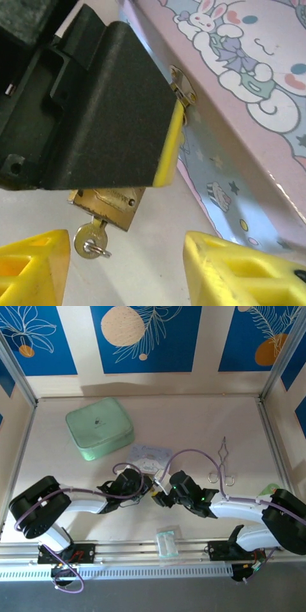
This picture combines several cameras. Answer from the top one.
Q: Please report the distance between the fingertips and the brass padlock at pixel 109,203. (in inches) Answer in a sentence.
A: Measured from the fingertips, the brass padlock at pixel 109,203 is 0.7 inches away.
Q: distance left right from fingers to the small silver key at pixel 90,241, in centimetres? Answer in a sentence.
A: To be in line with the small silver key at pixel 90,241, the fingertips should slide 1.5 centimetres left.
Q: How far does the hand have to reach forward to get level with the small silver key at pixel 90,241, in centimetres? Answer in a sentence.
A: The along-axis distance from the fingertips to the small silver key at pixel 90,241 works out to 0.5 centimetres.
